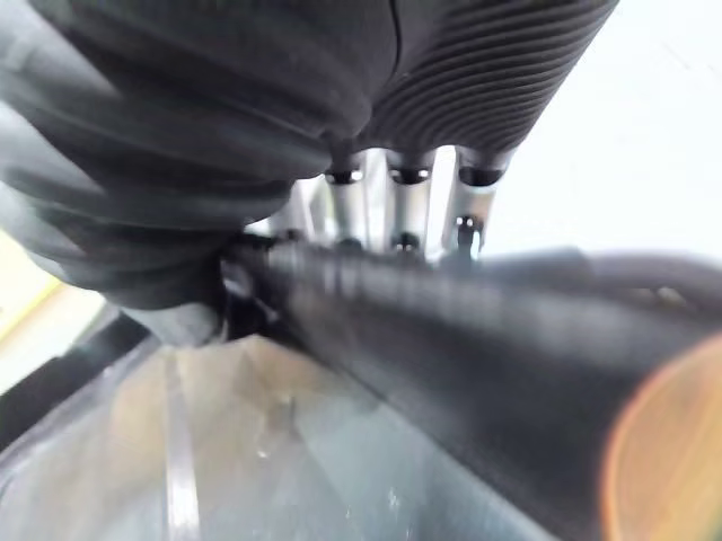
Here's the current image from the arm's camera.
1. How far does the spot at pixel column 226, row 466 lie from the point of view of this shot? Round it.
It's 4 inches away.
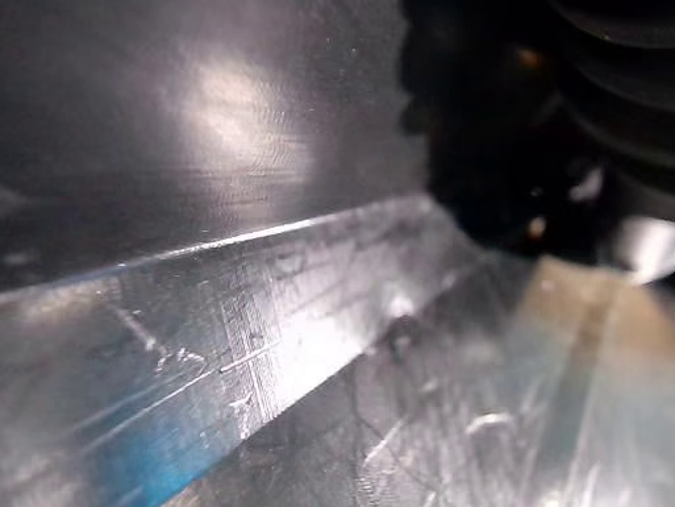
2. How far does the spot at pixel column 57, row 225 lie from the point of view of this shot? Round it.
It's 2 inches away.
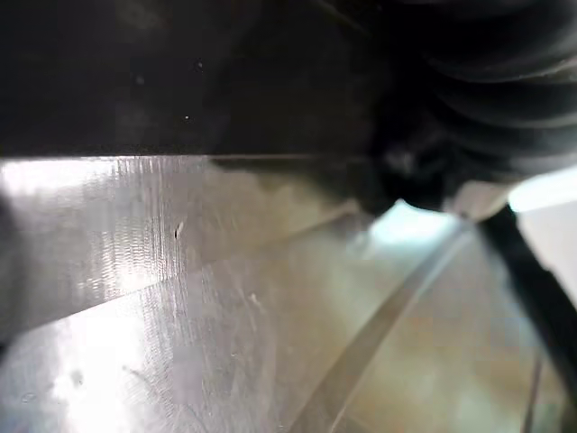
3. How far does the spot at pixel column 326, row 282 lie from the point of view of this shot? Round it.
It's 3 inches away.
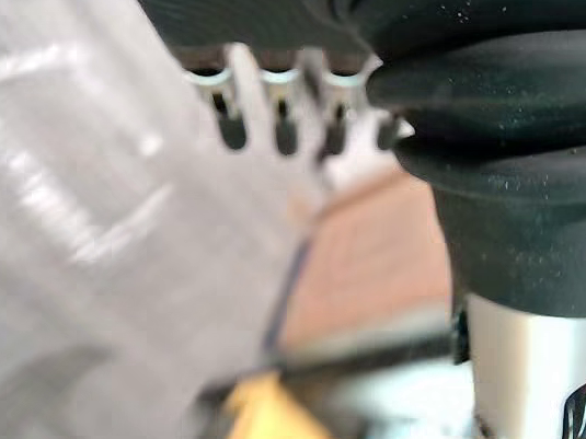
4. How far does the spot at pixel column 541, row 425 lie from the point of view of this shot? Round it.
It's 3 inches away.
